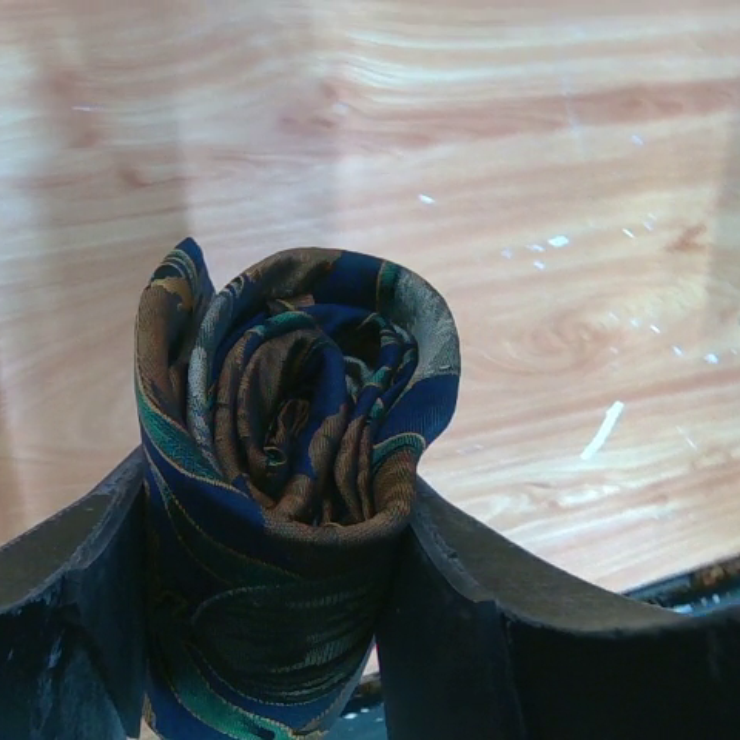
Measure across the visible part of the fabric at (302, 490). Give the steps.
Physical size ≈ 4.3 cm
Endpoints: (147, 490), (413, 490)
Apparent size = 413 - 147 = 266 px
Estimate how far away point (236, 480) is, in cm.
10.6
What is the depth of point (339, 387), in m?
0.12
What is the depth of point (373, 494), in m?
0.11
